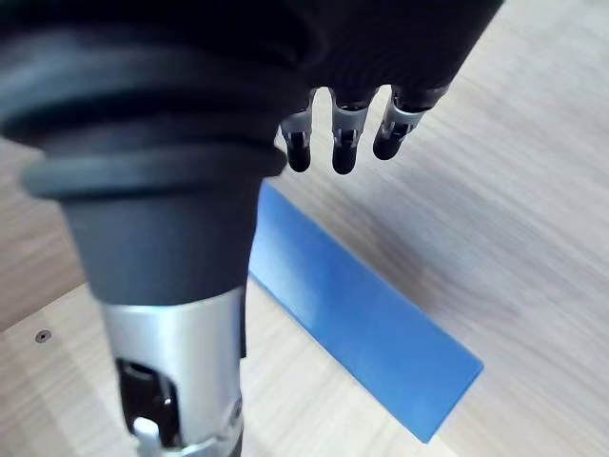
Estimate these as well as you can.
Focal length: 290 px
The range from the camera to the point at x=551, y=33 is 0.11 m.
The depth at the point at x=172, y=389 is 0.06 m.
The point at x=20, y=367 is at a depth of 0.33 m.
Out of the point at x=280, y=158 and the point at x=41, y=407, closest to the camera is the point at x=280, y=158.
